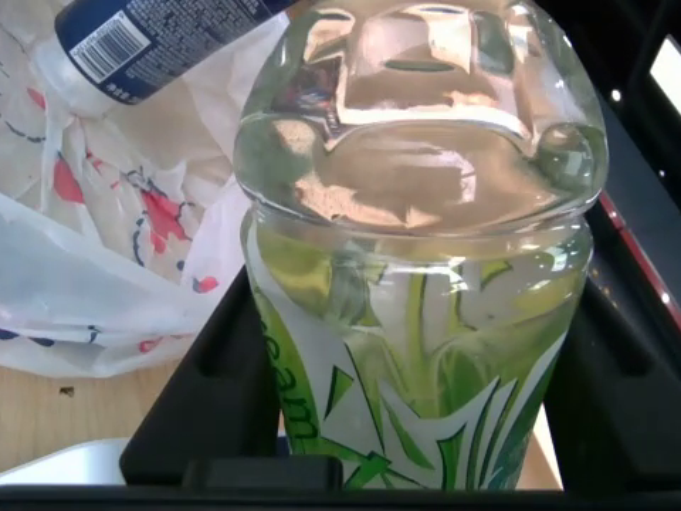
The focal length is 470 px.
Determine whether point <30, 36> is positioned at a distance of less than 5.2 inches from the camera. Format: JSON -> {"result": false}
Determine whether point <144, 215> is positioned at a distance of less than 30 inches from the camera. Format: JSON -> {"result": true}
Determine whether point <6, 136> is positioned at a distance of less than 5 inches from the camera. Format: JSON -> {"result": false}
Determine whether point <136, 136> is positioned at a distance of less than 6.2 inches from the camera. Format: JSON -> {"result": false}
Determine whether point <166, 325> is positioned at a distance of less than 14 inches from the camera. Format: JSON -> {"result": true}
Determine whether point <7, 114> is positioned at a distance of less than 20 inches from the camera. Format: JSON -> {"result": true}
